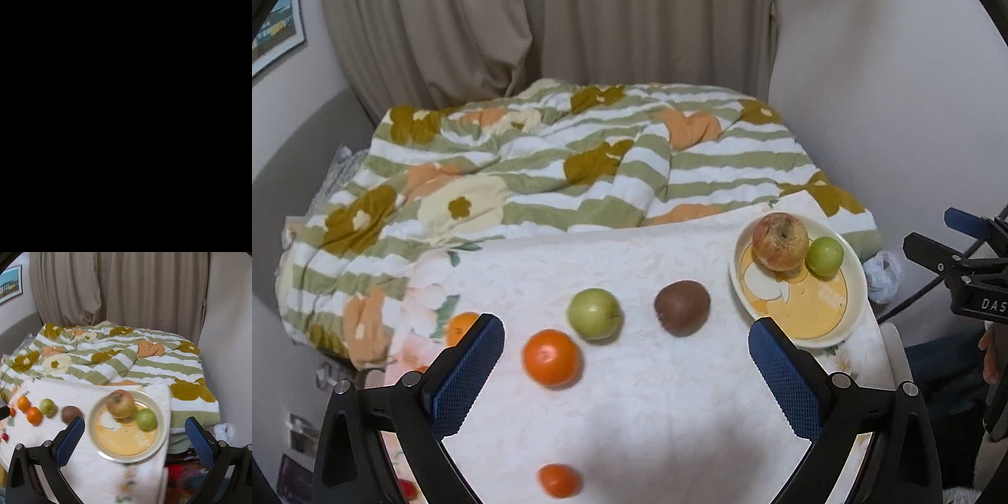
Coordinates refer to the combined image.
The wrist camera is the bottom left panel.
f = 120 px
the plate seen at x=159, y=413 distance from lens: 0.290 m
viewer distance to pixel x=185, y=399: 0.461 m
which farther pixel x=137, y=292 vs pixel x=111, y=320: pixel x=111, y=320
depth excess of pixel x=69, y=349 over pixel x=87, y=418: 0.658 m
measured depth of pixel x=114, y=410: 0.270 m
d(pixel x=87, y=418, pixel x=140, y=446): 0.147 m
